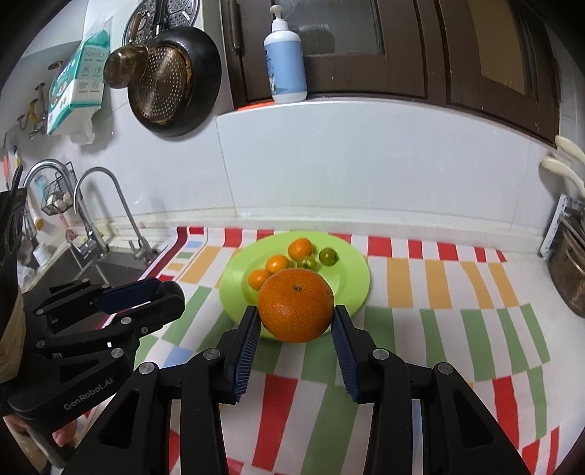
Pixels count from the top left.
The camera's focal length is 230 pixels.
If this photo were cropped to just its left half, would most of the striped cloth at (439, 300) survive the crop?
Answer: No.
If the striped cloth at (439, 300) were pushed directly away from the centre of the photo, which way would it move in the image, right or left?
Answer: Right.
